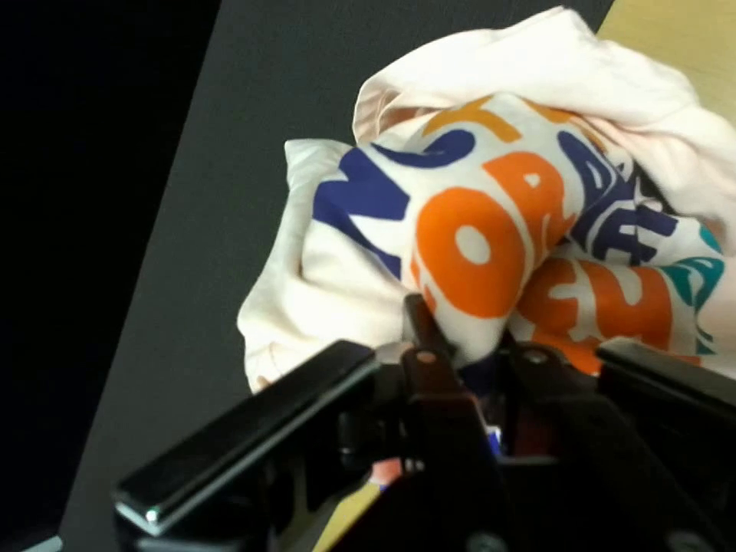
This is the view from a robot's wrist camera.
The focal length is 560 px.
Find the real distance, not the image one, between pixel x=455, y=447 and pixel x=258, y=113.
roughly 2.00 m
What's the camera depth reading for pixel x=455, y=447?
roughly 0.09 m
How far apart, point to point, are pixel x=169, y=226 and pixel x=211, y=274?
roughly 0.32 m
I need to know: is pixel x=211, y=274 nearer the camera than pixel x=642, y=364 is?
nope
